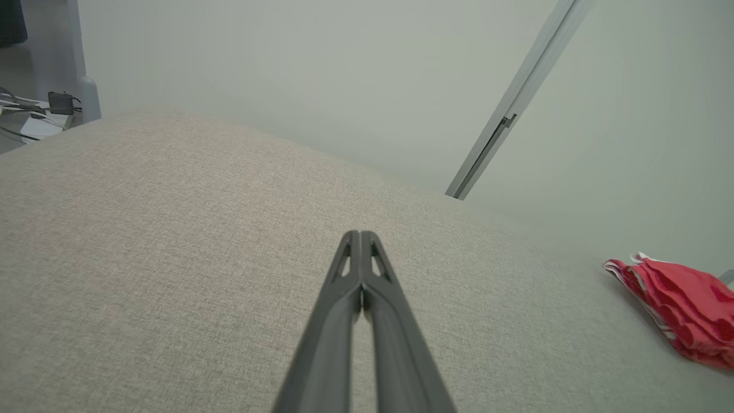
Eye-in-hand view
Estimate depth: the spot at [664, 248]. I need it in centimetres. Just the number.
89.1
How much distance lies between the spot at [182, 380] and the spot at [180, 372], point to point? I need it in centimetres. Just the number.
0.5
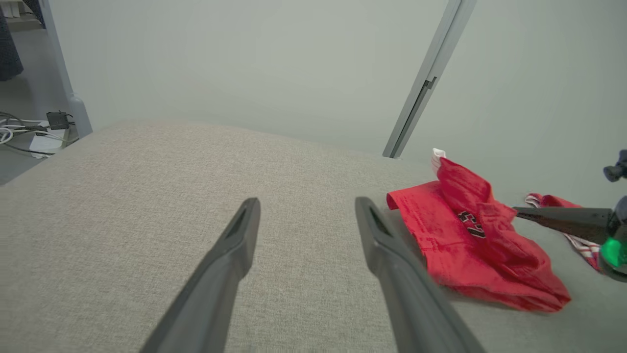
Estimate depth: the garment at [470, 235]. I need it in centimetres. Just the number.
24.8
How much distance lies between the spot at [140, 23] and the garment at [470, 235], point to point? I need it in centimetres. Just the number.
84.5
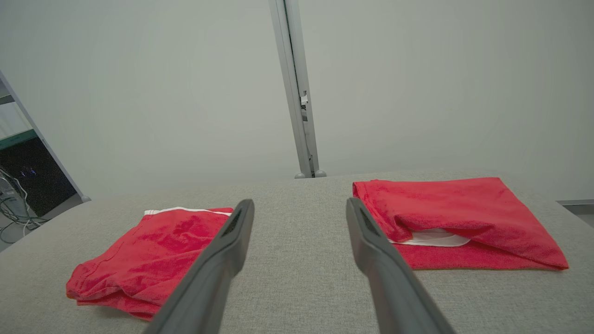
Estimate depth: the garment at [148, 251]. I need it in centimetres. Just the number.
27.8
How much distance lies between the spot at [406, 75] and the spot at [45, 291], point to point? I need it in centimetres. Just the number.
88.3
